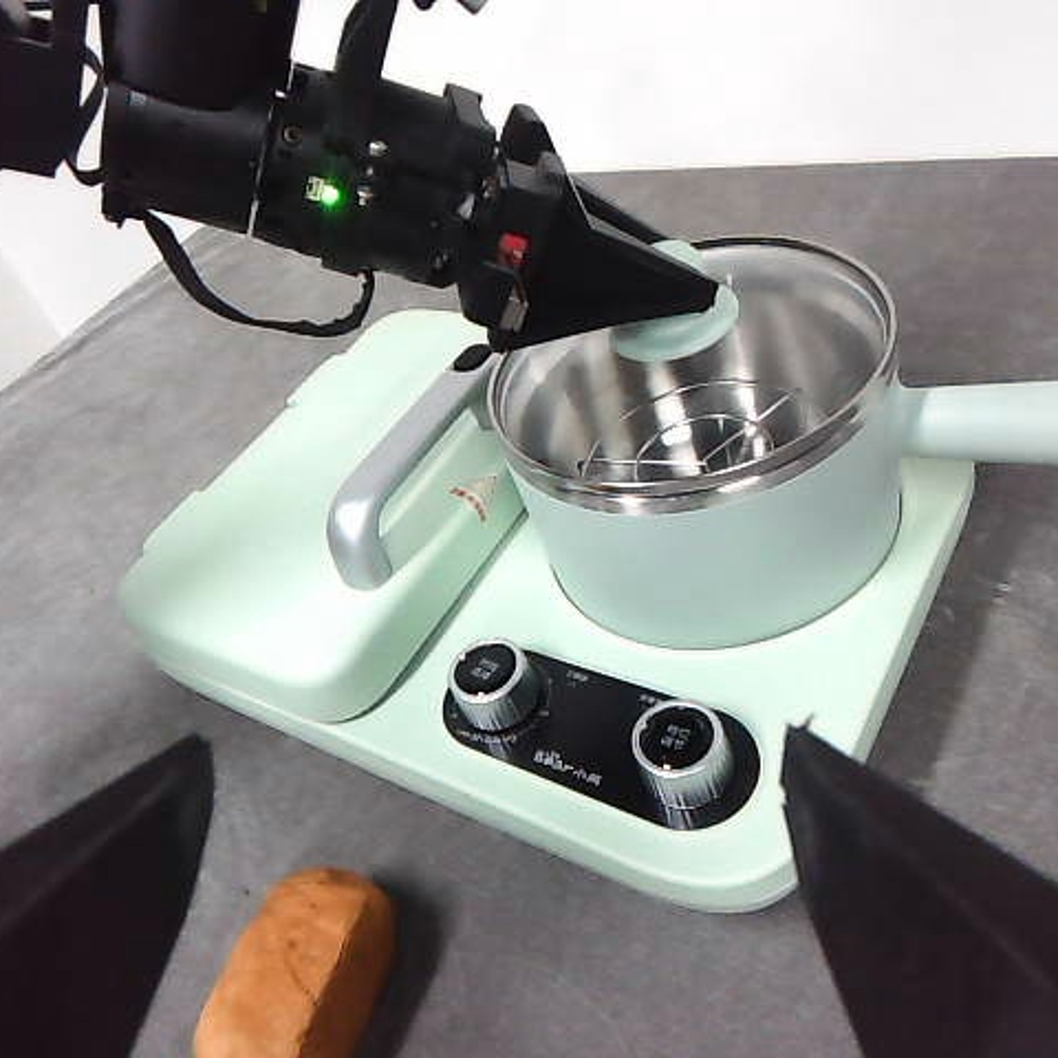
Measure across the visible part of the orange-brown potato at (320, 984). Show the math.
Physical size ≈ 5.8 cm
Edges: (235, 946), (373, 1008)
Size in pixels = √((373 − 235)² + (1008 − 946)²) = 151 px
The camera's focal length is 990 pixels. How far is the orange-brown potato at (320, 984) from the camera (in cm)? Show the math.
Distance = focal length × physical size ÷ size in pixels = 990 × 5.8 ÷ 151 = 38.0 cm
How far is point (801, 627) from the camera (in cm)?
38.8
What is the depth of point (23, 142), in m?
0.299
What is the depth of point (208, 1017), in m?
0.358
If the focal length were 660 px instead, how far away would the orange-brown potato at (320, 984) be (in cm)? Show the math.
Distance = focal length × physical size ÷ size in pixels = 660 × 5.8 ÷ 151 = 25.4 cm
